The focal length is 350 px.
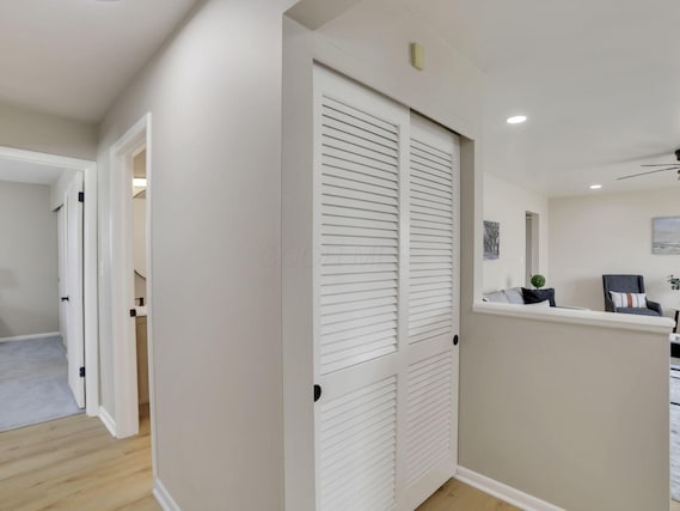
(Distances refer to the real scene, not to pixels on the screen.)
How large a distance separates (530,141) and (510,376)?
2.59 meters

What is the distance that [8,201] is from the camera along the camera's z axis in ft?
17.3

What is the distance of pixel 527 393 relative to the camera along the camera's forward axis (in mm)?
1860

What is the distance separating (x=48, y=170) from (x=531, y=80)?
221 inches

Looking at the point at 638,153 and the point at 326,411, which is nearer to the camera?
the point at 326,411

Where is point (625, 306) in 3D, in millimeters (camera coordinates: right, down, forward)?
(4549, 822, 5687)

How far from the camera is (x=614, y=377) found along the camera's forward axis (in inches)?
63.4

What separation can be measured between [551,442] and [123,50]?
2.97m

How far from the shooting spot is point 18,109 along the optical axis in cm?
243

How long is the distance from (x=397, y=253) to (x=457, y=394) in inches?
40.9

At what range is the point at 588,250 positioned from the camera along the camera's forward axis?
265 inches

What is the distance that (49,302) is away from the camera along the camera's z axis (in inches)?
221

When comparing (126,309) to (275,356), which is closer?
(275,356)

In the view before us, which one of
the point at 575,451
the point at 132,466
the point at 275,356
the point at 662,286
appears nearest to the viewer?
the point at 275,356

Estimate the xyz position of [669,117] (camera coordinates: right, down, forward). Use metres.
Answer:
(2.64, -1.10, 2.87)

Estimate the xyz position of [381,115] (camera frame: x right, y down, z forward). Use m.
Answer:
(0.18, -0.60, 1.51)

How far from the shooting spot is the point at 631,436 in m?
1.58

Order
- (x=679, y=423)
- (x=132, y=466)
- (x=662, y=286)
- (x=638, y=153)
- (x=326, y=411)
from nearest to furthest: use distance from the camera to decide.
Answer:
(x=326, y=411), (x=132, y=466), (x=679, y=423), (x=638, y=153), (x=662, y=286)

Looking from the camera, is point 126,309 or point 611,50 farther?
point 126,309

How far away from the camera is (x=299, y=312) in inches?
43.7

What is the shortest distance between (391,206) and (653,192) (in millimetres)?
6956

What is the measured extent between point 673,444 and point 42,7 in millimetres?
4510

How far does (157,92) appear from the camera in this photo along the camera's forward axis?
1.85 metres
